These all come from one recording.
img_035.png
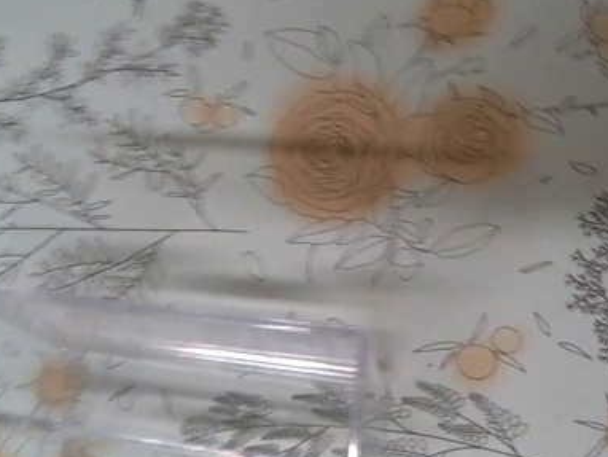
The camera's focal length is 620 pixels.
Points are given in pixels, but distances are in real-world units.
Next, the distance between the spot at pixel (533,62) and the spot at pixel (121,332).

About 0.155 m apart.

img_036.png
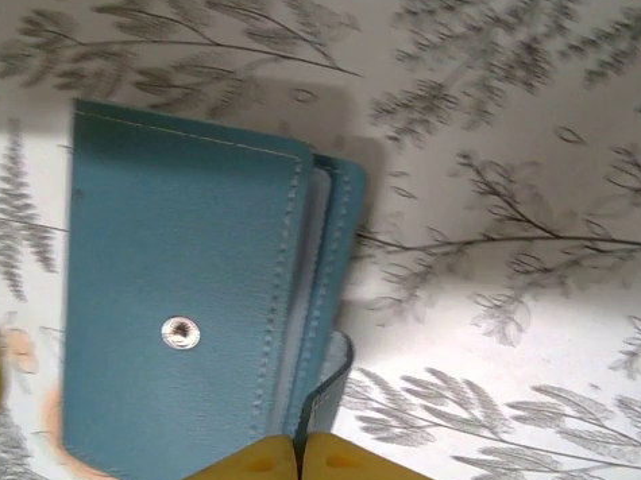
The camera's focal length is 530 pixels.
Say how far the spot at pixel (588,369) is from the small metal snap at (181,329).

0.099 m or so.

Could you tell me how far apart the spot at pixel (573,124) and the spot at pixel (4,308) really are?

Close to 0.184 m.

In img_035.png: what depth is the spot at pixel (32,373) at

I'd say 0.212 m.

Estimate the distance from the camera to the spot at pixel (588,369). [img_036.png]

About 0.127 m.

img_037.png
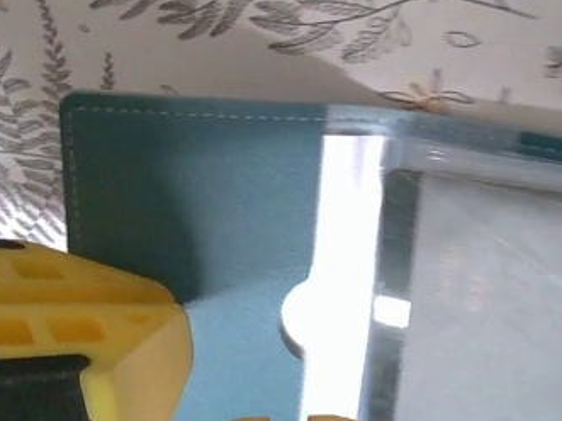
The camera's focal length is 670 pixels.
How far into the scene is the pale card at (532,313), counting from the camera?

The pale card at (532,313) sits about 0.136 m away.

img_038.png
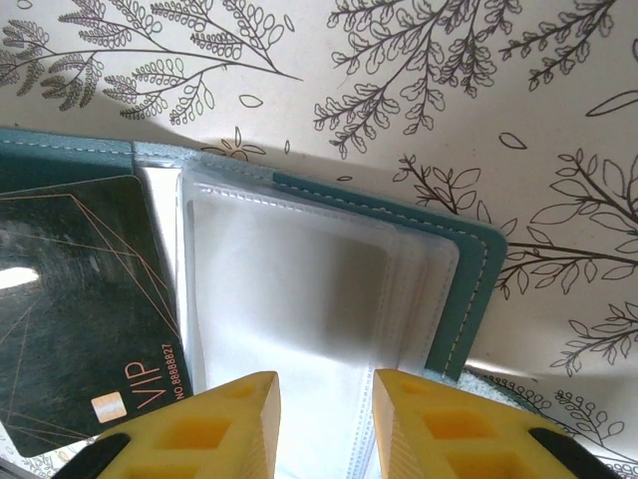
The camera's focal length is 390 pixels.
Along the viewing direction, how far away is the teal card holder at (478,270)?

Approximately 0.090 m.

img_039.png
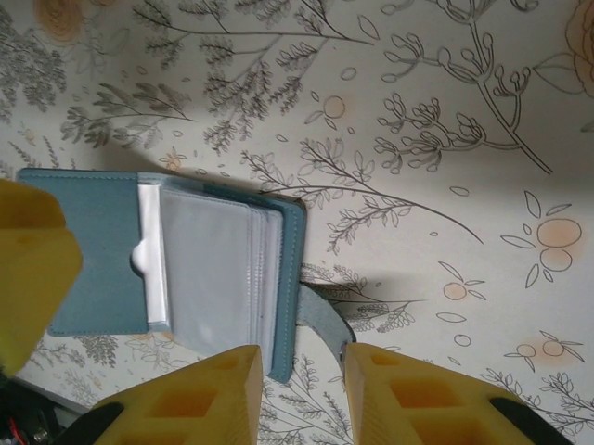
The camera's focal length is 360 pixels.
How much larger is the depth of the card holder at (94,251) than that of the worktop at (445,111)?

That's about 0.076 m.

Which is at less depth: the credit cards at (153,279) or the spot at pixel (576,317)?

Going with the spot at pixel (576,317).

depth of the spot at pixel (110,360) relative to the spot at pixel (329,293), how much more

About 0.109 m further away.

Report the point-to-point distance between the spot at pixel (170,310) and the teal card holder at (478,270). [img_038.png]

It's about 0.089 m.

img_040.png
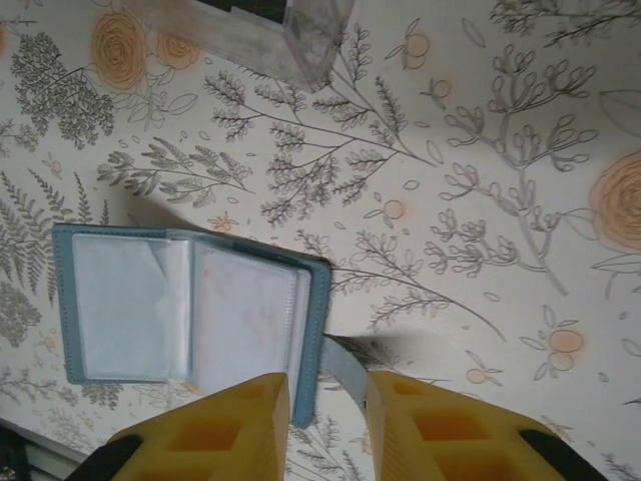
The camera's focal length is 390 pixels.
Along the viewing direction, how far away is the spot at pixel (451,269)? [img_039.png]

Roughly 0.145 m from the viewpoint.

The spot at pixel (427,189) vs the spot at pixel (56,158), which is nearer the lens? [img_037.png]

Pretty sure it's the spot at pixel (427,189).

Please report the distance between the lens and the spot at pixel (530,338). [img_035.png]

The camera is 0.179 m from the spot at pixel (530,338).

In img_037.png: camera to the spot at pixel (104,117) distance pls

Somewhere near 0.146 m.

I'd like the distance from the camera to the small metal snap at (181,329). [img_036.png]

0.130 m, roughly.

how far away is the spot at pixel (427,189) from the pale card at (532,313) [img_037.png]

About 0.033 m, straight-line.

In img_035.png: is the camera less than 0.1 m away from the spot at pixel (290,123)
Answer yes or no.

no

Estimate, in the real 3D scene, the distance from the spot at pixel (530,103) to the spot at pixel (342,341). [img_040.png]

About 0.141 m, straight-line.

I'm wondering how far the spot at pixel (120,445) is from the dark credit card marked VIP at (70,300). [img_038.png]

About 0.065 m, straight-line.

